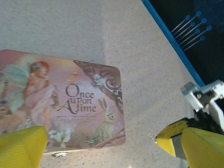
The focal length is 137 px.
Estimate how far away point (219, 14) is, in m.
0.501
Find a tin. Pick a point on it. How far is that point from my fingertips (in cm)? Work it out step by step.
Where the fingertips would meet: at (113, 133), depth ≈ 9.3 cm
Tin: at (63, 101), depth ≈ 25.4 cm
Ahead = object depth - fingertip depth = 25.4 - 9.3 = 16.1 cm
Right of the fingertips ≈ -9.2 cm
Down from the fingertips ≈ -0.1 cm
Straight-line distance = √(ahead² + right² + down²) = √(16.1² + (-9.2)² + (-0.1)²) = 18.5 cm
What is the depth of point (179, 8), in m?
0.598
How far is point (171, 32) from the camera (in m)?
0.665
